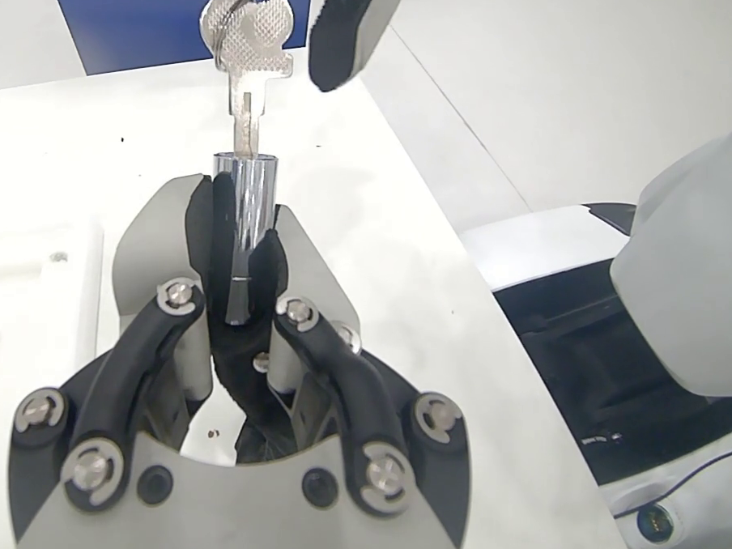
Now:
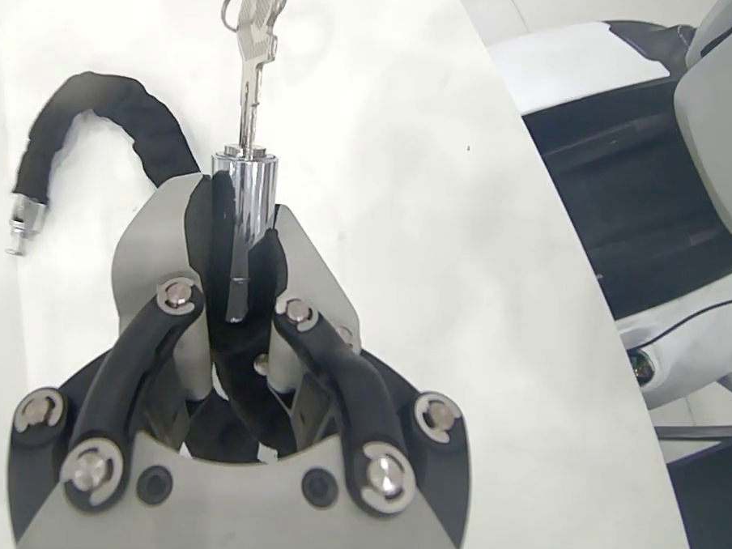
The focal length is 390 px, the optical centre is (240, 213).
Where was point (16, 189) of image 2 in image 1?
hidden
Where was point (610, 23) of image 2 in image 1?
[590, 206]
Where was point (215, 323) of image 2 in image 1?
moved
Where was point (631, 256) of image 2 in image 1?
[642, 413]
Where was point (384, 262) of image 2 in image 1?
hidden
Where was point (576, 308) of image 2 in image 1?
[548, 437]
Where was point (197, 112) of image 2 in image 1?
hidden
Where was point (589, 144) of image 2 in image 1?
[586, 309]
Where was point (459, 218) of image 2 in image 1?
[450, 363]
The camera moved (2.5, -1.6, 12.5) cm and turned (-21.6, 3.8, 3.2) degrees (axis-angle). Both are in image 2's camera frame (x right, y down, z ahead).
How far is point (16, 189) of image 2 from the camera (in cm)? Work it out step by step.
In image 1: hidden, so can't triangulate
Depth ≈ 24.2 cm
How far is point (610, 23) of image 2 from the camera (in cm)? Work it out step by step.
In image 1: (590, 206)
Lens distortion: too large to triangulate
Depth ≈ 61.8 cm
